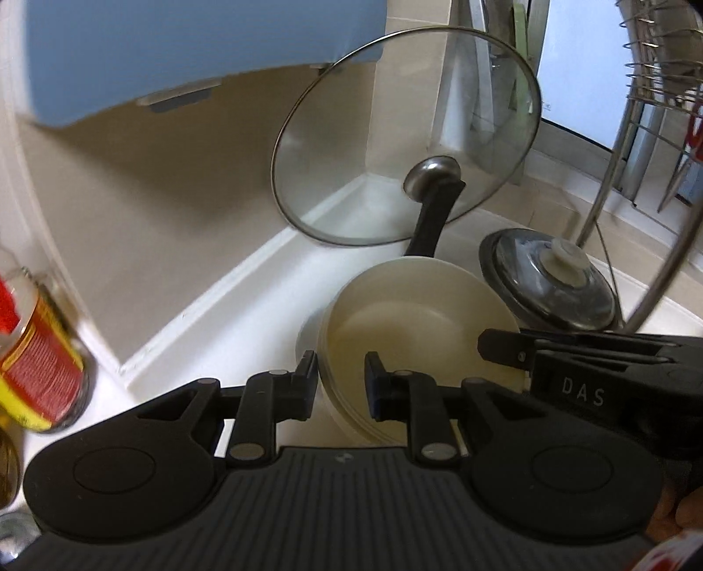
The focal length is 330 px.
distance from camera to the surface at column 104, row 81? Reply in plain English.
From the lens, the surface at column 104, row 81 is about 8.2 centimetres away.
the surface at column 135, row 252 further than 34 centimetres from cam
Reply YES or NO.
NO.
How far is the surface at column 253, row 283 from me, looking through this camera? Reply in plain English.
In this image, the depth of the surface at column 253, row 283 is roughly 34.5 centimetres.
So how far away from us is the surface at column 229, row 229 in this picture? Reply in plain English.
The distance between the lens and the surface at column 229, row 229 is 29.9 centimetres.
